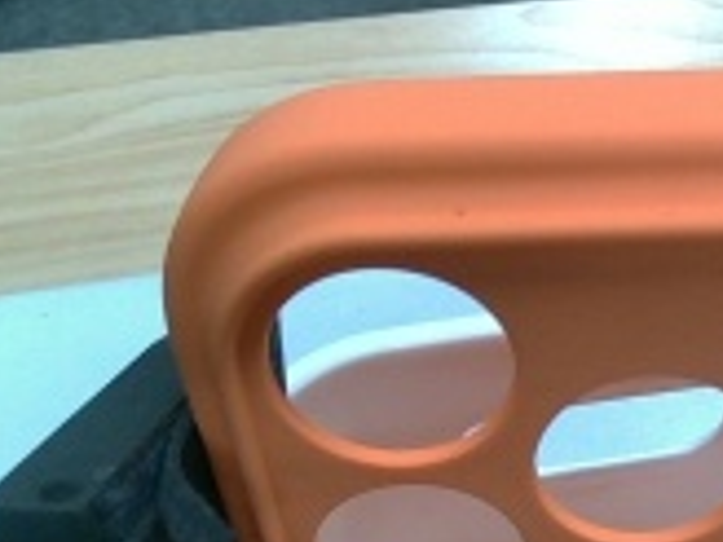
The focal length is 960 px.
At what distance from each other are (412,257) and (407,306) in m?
0.162

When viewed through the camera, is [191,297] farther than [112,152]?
No

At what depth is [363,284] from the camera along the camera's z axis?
0.231m

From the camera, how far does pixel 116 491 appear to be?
7.1 cm

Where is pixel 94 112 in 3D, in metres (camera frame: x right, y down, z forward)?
(-0.075, -0.045, 0.304)

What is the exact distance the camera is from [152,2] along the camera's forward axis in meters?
1.387

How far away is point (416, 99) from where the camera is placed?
6.7cm

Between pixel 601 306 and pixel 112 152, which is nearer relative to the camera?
pixel 601 306

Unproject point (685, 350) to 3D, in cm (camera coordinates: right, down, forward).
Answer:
(2.3, 0.6, 6.6)

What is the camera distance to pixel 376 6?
1334mm

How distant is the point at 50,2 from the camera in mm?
1405

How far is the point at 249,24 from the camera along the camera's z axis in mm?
1343

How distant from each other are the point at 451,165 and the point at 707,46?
0.865 ft

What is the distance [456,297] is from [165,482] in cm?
15.4

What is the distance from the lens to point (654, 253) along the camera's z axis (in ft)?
0.203

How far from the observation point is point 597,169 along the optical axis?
0.062 meters

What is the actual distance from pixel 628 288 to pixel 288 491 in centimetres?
3.2

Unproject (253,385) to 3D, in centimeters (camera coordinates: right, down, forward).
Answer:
(-0.8, 0.8, 7.3)
